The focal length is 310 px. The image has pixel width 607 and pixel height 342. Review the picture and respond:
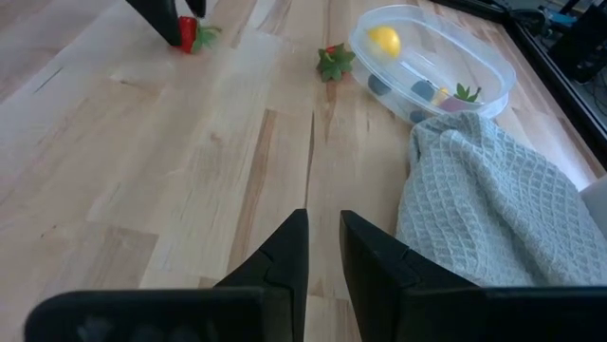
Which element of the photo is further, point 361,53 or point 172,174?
point 361,53

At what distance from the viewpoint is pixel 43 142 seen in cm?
20.2

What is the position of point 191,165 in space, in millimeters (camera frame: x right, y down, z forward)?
(-80, -3, 220)

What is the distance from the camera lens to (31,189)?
18.2 cm

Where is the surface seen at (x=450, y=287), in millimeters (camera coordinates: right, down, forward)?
(29, 23, 60)

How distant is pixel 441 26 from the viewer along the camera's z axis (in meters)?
0.38

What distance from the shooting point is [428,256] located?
17.1 centimetres

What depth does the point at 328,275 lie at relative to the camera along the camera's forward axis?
198 millimetres

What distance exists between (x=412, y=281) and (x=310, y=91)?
0.27m

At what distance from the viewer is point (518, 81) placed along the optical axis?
1.487 ft

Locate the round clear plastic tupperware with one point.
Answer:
[494,66]

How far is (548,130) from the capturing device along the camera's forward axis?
38.7cm

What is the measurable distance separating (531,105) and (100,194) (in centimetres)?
49.9

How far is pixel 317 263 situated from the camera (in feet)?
0.66

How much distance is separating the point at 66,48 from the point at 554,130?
1.763ft

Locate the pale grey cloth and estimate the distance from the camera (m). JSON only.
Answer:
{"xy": [484, 199], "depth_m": 0.197}

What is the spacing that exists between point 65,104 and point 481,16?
2.194 ft

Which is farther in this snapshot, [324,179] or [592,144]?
[592,144]
